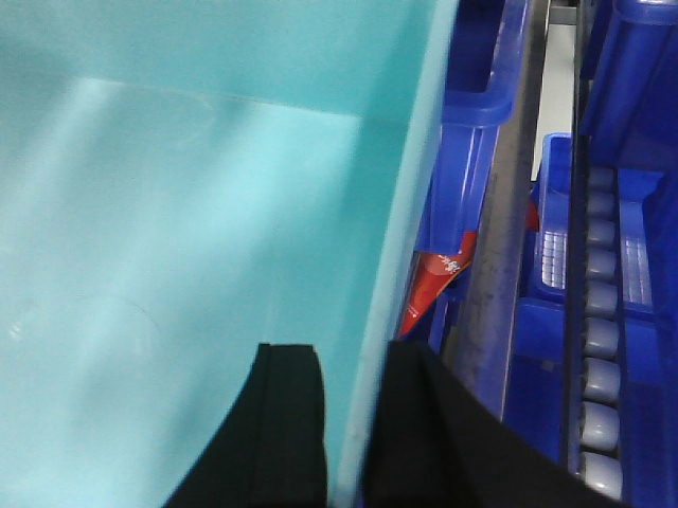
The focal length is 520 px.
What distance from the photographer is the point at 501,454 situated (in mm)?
75

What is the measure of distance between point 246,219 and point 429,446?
0.148m

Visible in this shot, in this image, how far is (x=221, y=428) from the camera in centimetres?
8.5

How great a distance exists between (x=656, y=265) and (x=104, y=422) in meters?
0.415

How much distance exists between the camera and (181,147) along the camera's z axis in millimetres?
230

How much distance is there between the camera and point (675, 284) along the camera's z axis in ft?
1.331

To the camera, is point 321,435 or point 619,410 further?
point 619,410

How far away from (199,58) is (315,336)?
130 mm

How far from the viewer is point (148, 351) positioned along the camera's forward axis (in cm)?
21.5

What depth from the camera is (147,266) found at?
217 millimetres

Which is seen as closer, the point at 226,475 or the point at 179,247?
the point at 226,475

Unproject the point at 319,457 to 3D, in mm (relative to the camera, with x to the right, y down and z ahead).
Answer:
(-3, 33, 79)

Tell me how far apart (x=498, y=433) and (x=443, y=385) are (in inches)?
0.61

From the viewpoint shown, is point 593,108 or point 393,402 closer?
point 393,402

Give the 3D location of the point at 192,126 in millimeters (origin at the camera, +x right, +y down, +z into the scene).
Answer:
(-65, -49, 234)

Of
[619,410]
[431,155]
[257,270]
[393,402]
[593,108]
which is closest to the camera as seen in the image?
[393,402]

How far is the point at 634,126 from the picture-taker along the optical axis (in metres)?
0.455

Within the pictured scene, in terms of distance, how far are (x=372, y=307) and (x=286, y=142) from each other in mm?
130

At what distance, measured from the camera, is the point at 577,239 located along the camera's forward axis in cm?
46.0

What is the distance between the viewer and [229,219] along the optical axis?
21.9cm

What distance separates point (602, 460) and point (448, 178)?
0.697 feet

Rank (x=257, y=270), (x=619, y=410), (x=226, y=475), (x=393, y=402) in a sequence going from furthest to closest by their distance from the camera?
(x=619, y=410) → (x=257, y=270) → (x=393, y=402) → (x=226, y=475)

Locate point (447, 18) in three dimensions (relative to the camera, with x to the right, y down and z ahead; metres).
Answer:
(0.030, -0.060, 0.144)
